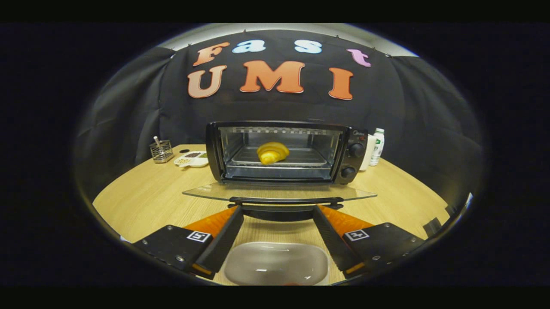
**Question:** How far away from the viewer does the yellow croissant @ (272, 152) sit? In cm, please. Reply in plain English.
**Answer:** The yellow croissant @ (272, 152) lies at roughly 33 centimeters from the camera.

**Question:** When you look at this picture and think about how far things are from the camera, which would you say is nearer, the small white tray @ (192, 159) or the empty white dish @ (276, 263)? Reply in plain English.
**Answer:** From the camera's viewpoint, the closer of the small white tray @ (192, 159) and the empty white dish @ (276, 263) is the empty white dish.

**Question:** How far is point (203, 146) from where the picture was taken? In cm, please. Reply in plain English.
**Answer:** The camera is separated from point (203, 146) by 71 centimeters.

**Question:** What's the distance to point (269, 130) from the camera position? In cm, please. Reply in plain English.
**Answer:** The range from the camera to point (269, 130) is 28 centimeters.

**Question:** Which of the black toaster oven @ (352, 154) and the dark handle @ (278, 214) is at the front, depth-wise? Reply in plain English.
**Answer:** Between the dark handle @ (278, 214) and the black toaster oven @ (352, 154), the nearer to the camera turns out to be the dark handle.

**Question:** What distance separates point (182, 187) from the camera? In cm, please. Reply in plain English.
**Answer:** From where the picture was taken, point (182, 187) is about 32 centimeters away.

